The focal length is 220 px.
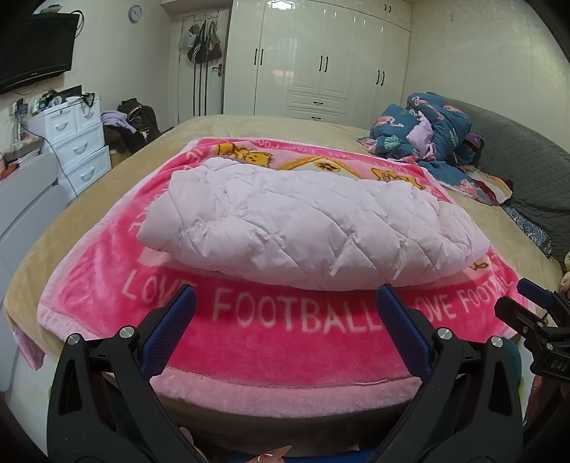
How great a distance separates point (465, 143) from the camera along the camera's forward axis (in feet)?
3.640

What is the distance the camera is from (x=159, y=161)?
0.679m

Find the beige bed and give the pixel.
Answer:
[267, 125]

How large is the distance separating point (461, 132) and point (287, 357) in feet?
4.797

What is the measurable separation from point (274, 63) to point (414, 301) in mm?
2820

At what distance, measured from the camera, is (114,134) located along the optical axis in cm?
116.2

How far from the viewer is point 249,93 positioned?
234.8cm

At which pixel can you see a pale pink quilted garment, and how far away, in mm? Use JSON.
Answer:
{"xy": [306, 221], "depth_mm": 267}

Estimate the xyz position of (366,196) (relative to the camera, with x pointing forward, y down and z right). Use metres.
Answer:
(0.344, -0.050, 0.136)

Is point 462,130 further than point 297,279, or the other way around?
point 462,130

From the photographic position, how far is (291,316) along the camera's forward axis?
270mm

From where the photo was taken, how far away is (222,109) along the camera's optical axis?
100.15 inches

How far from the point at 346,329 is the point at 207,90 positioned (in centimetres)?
341.8

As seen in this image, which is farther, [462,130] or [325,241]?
[462,130]

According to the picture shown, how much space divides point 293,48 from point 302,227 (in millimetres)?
2796

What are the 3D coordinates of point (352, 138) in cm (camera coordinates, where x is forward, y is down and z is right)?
(136.8, -60.3, 46.0)

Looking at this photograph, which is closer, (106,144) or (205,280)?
(205,280)

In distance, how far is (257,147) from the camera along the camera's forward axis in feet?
2.689

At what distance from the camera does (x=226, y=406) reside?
16.8cm
